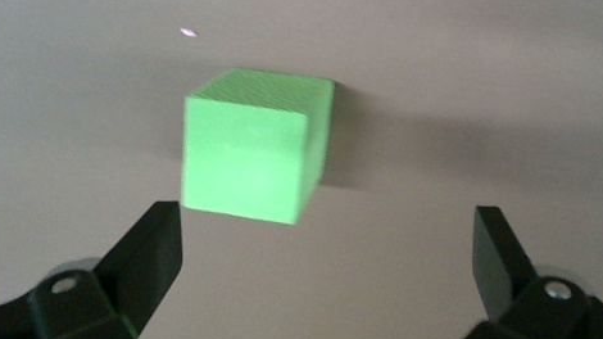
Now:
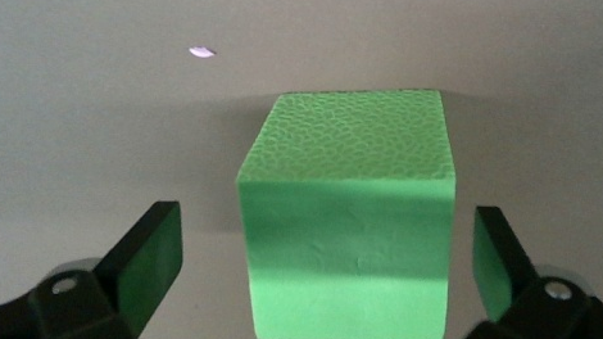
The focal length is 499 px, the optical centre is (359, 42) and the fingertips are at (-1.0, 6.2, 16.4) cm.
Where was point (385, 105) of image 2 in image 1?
[294, 82]
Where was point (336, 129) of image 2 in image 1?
[257, 87]
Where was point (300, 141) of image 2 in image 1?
[232, 88]
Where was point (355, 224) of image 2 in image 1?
[250, 135]
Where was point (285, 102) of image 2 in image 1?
[233, 71]
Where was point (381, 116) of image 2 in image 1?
[288, 86]
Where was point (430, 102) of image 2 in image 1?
[323, 84]
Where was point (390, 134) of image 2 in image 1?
[287, 93]
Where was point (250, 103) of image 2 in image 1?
[214, 70]
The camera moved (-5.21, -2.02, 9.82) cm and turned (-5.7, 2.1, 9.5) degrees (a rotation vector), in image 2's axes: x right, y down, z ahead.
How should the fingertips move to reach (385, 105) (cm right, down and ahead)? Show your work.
Match in image 1: (294, 82)
Lens distortion: small
With the camera's turn undone = (294, 82) rotated by (5.7, -2.1, -9.5) degrees = (279, 44)
Parallax in x = 279 − 385 = -106 px
Pixels from centre = 279 − 359 = -80 px
Depth = (focal length × move right − pixels from centre × move ahead) / parallax = (499 × (-5.21) − (-80) × 9.82) / (-106) = (-2599.79 − (-785.6)) / (-106) = -1814.19 / (-106) = 17.1 cm
Right of the camera = (x − centre x) × depth / focal length = (385 − 359) × 17.1 / 499 = 0.9 cm
Down from the camera = (y − centre y) × depth / focal length = (105 − 42) × 17.1 / 499 = 2.2 cm
From the fingertips = (right, down, depth) − fingertips = (0.9, 2.2, 17.1) − (-1.0, 6.2, 16.4) = (1.9, -4.0, 0.7) cm
Is that point where the fingertips would close? no
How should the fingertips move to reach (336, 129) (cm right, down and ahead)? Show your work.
Match in image 1: (257, 87)
Lens distortion: small
With the camera's turn undone = (257, 87) rotated by (5.7, -2.1, -9.5) degrees = (243, 55)
Parallax in x = 243 − 336 = -93 px
Pixels from centre = 243 − 359 = -116 px
Depth = (focal length × move right − pixels from centre × move ahead) / parallax = (499 × (-5.21) − (-116) × 9.82) / (-93) = (-2599.79 − (-1139.12)) / (-93) = -1460.67 / (-93) = 15.7 cm
Right of the camera = (x − centre x) × depth / focal length = (336 − 359) × 15.7 / 499 = -0.7 cm
Down from the camera = (y − centre y) × depth / focal length = (129 − 42) × 15.7 / 499 = 2.7 cm
From the fingertips = (right, down, depth) − fingertips = (-0.7, 2.7, 15.7) − (-1.0, 6.2, 16.4) = (0.3, -3.5, -0.7) cm
Is that point where the fingertips would close? no
